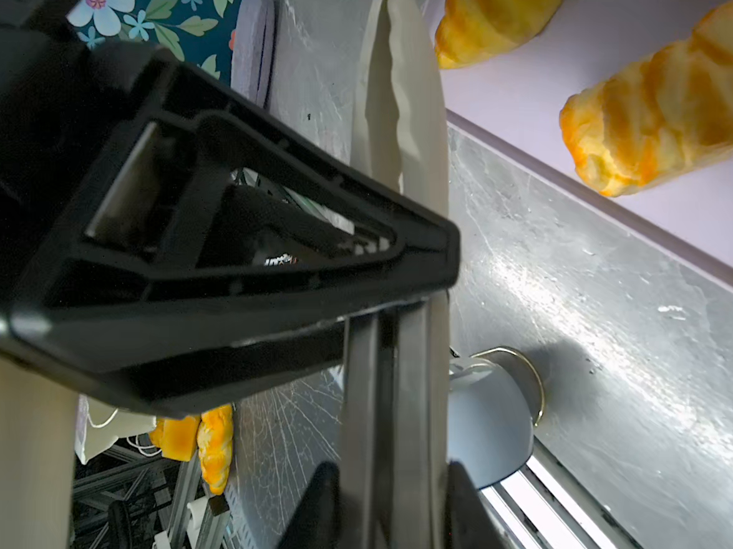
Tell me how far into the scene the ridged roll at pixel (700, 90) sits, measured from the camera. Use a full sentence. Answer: From the viewpoint of this photo, the ridged roll at pixel (700, 90) is 0.175 m away.
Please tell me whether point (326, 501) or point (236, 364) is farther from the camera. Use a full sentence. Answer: Comparing point (326, 501) with point (236, 364), the object at greater depth is point (236, 364).
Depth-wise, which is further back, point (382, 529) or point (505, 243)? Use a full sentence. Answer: As for point (382, 529) and point (505, 243), the farther away is point (505, 243).
